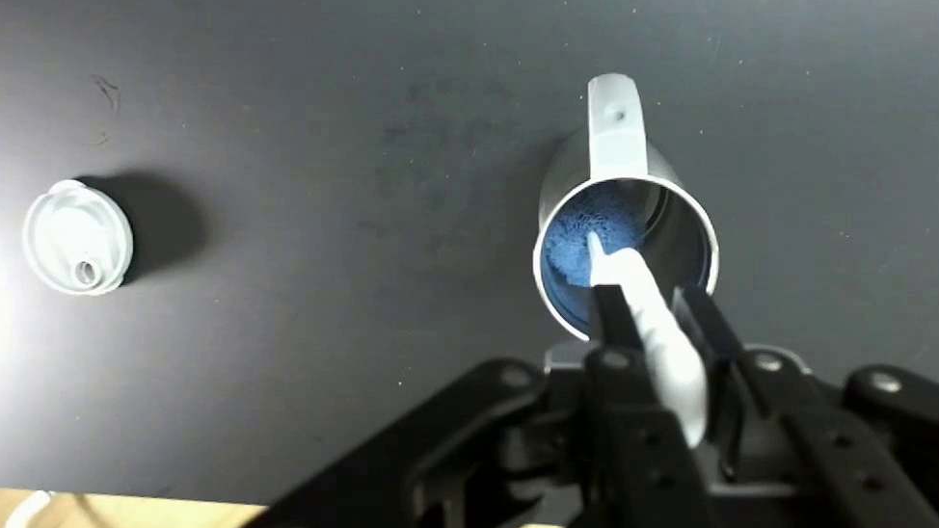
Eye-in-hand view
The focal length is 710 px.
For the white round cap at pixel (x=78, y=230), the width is 9 centimetres.
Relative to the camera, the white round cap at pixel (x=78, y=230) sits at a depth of 57 centimetres.
